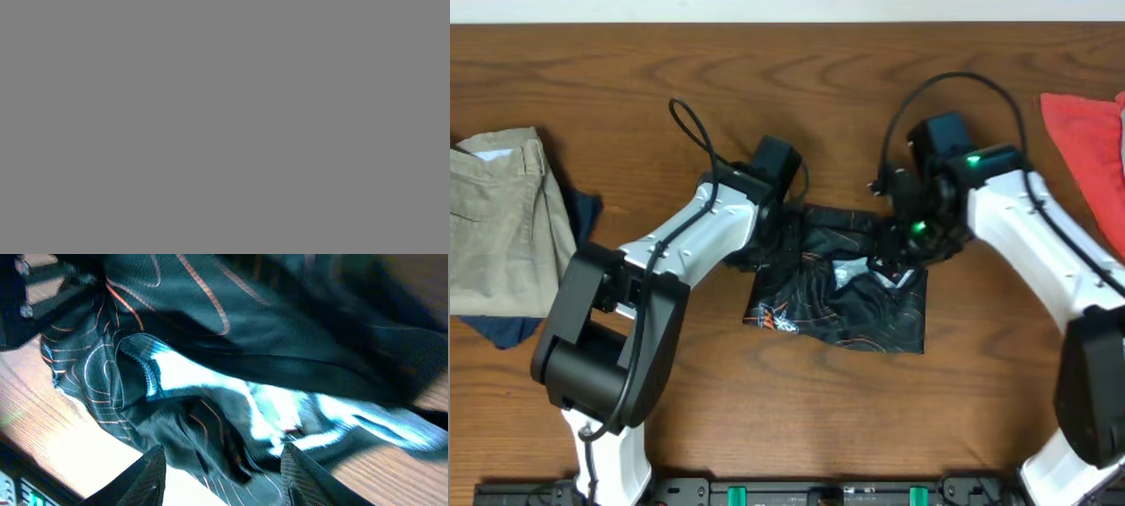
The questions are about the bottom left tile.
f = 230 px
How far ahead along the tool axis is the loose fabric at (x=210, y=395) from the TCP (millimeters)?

73 mm from the fingertips.

